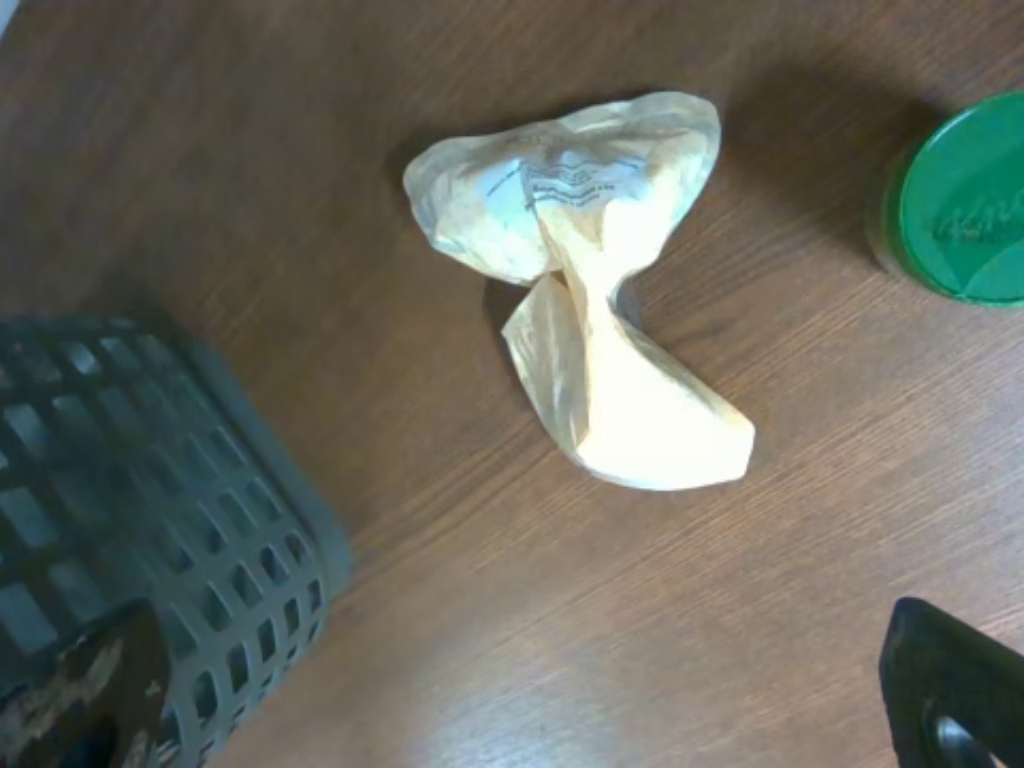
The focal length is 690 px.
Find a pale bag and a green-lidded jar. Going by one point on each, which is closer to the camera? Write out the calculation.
Pale bag: at (549, 201), depth ≈ 27.0 cm
Green-lidded jar: at (1014, 195), depth ≈ 21.4 cm
Comparison: 21.4 < 27.0
Closer to the camera: green-lidded jar
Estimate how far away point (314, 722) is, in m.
0.469
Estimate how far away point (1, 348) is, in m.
0.309
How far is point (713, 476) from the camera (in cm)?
32.7
